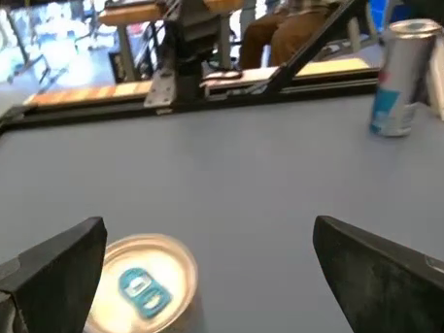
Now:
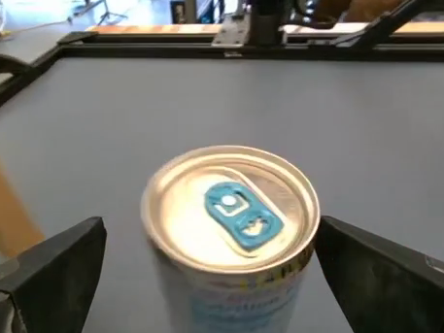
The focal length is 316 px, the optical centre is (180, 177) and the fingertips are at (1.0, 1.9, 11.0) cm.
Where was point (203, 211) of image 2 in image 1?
[117, 295]
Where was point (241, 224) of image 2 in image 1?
[143, 300]
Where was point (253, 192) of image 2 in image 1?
[151, 273]
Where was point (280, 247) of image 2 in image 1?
[171, 311]
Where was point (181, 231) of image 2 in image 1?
[104, 315]
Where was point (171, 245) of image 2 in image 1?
[100, 328]
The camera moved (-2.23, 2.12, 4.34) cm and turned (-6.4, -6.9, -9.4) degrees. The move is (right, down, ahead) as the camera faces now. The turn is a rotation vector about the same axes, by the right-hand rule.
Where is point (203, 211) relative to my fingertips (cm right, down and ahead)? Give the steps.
In image 1: (117, 295)
Lens distortion: small
Without the rotation = (117, 295) rotated by (6.4, 6.9, 9.4) degrees = (143, 246)
Disparity in x = 143 − 203 = -60 px
Pixels from centre = 143 − 180 = -37 px
Depth = (focal length × move right − pixels from centre × move ahead) ÷ disparity = (316 × (-2.23) − (-37) × 4.34) ÷ (-60) = (-704.68 − (-160.58)) ÷ (-60) = -544.1 ÷ (-60) = 9.1 cm
Right of the camera = (x − centre x) × depth ÷ focal length = (203 − 180) × 9.1 ÷ 316 = 0.7 cm
Down from the camera = (y − centre y) × depth ÷ focal length = (211 − 177) × 9.1 ÷ 316 = 1.0 cm
From the fingertips = (right, down, depth) − fingertips = (0.7, 1.0, 9.1) − (1.0, 1.9, 11.0) = (-0.3, -0.9, -1.9) cm
Between the fingers? maybe
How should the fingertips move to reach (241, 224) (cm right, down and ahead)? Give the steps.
In image 1: (143, 300)
Lens distortion: small
Without the rotation = (143, 300) rotated by (6.4, 6.9, 9.4) degrees = (166, 256)
Disparity in x = 166 − 241 = -75 px
Pixels from centre = 166 − 180 = -14 px
Depth = (focal length × move right − pixels from centre × move ahead) ÷ disparity = (316 × (-2.23) − (-14) × 4.34) ÷ (-75) = (-704.68 − (-60.76)) ÷ (-75) = -643.92 ÷ (-75) = 8.6 cm
Right of the camera = (x − centre x) × depth ÷ focal length = (241 − 180) × 8.6 ÷ 316 = 1.7 cm
Down from the camera = (y − centre y) × depth ÷ focal length = (224 − 177) × 8.6 ÷ 316 = 1.3 cm
From the fingertips = (right, down, depth) − fingertips = (1.7, 1.3, 8.6) − (1.0, 1.9, 11.0) = (0.7, -0.6, -2.4) cm
Between the fingers? maybe
